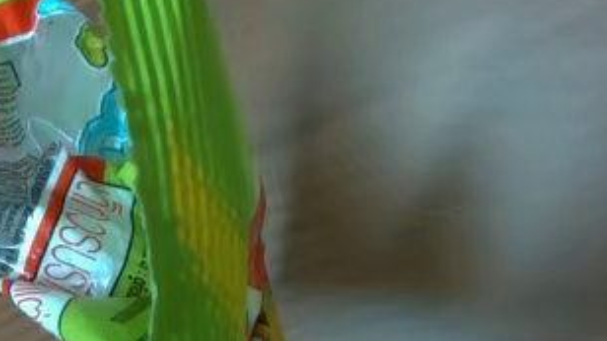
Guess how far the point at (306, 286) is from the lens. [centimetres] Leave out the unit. 28.7
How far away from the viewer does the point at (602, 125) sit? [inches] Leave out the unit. 10.0
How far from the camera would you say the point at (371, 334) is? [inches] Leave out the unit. 10.9
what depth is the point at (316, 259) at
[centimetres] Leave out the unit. 28.6
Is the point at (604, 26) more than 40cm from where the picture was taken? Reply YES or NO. NO
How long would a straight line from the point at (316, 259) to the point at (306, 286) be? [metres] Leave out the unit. 0.013
